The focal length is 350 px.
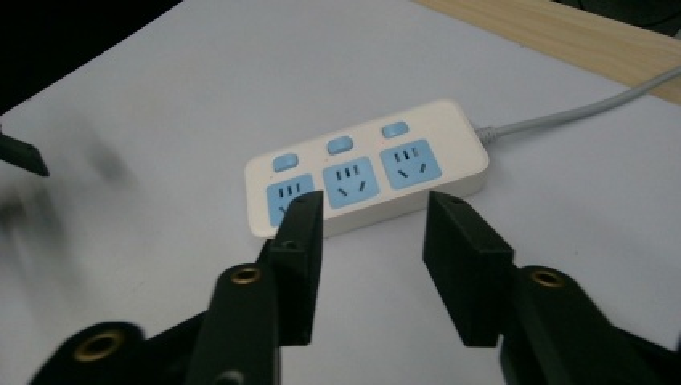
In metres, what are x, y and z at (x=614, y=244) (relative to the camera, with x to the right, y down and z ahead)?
(0.167, 0.032, 0.211)

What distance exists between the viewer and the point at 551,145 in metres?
0.25

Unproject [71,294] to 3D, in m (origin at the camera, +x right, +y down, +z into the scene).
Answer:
(-0.213, 0.081, 0.275)

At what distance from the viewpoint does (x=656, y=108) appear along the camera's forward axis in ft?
0.82

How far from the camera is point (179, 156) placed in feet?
1.07

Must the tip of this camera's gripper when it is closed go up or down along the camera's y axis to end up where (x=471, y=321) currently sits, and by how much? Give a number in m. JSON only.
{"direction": "down", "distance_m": 0.021}

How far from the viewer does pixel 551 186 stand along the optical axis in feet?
0.78

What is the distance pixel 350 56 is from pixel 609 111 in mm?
221

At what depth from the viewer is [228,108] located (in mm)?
344

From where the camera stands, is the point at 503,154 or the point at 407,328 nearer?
the point at 407,328

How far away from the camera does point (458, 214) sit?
0.283ft

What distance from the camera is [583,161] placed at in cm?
24.2

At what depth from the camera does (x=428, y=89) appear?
0.30 metres

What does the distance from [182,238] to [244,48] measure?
0.23 metres

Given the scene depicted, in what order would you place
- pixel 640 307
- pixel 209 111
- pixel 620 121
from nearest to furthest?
pixel 640 307, pixel 620 121, pixel 209 111

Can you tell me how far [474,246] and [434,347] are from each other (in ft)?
0.51

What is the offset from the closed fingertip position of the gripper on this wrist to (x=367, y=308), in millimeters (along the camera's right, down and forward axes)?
(8, 68, 111)

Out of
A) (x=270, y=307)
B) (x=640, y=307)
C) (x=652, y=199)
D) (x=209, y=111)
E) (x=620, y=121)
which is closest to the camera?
(x=270, y=307)

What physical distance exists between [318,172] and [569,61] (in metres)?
0.23

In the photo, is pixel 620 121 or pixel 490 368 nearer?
pixel 490 368

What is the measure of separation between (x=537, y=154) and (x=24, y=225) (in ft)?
1.47

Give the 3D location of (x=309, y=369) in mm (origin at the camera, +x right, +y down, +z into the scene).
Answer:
(-19, 109, 212)

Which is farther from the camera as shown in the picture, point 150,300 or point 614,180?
point 150,300

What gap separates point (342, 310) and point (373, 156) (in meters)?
0.11

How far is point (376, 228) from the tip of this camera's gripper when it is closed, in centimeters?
13.9

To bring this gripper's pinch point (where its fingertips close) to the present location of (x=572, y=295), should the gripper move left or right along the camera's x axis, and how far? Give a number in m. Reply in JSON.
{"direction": "right", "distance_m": 0.033}

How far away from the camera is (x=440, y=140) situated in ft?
0.79
